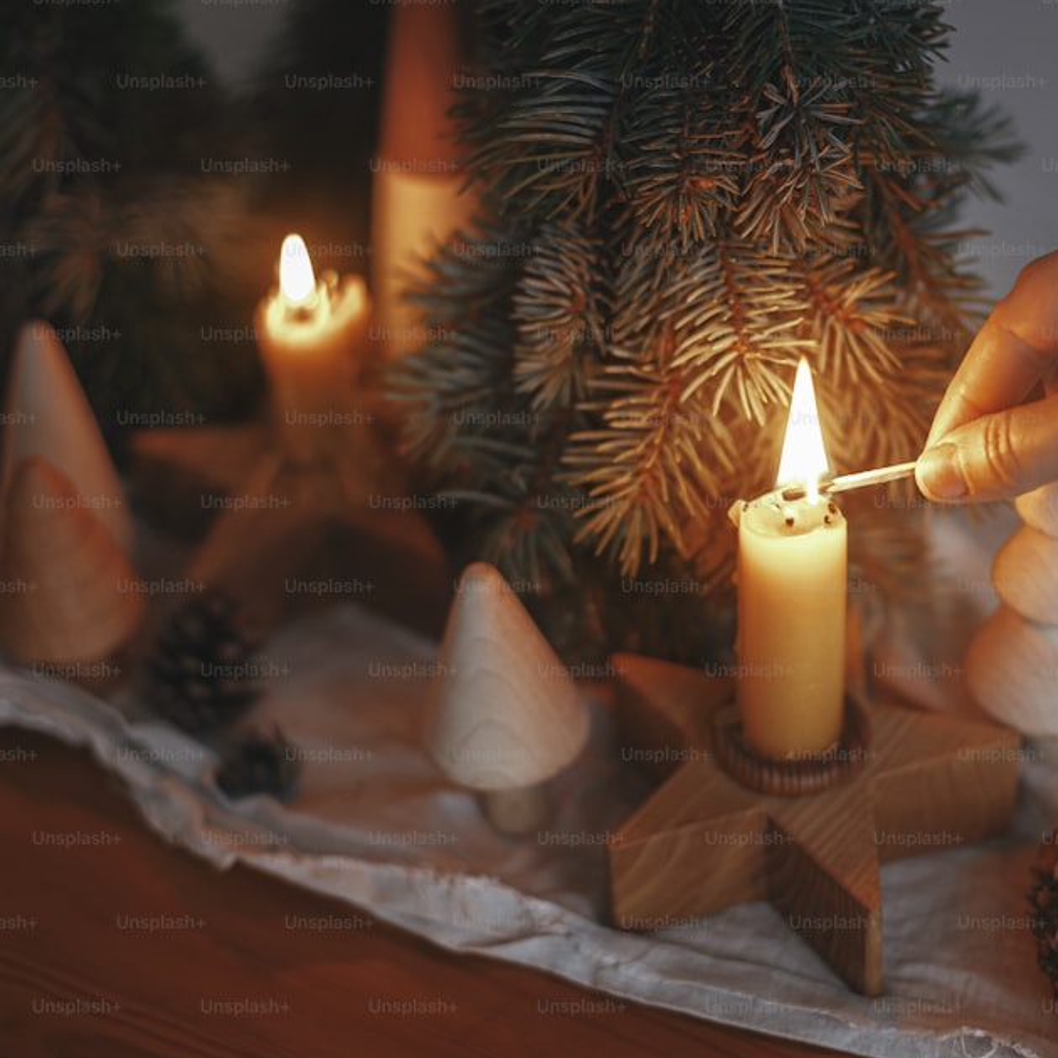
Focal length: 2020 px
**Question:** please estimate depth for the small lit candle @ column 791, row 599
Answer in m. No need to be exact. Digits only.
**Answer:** 0.52

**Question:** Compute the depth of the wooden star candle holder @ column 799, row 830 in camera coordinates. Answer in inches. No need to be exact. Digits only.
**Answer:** 21

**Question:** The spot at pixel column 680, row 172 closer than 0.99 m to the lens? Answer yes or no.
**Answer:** Yes

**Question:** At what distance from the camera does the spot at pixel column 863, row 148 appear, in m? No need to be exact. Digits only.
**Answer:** 0.53

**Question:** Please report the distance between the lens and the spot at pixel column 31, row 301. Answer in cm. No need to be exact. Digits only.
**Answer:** 69

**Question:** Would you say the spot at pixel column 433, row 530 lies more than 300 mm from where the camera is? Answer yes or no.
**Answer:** Yes

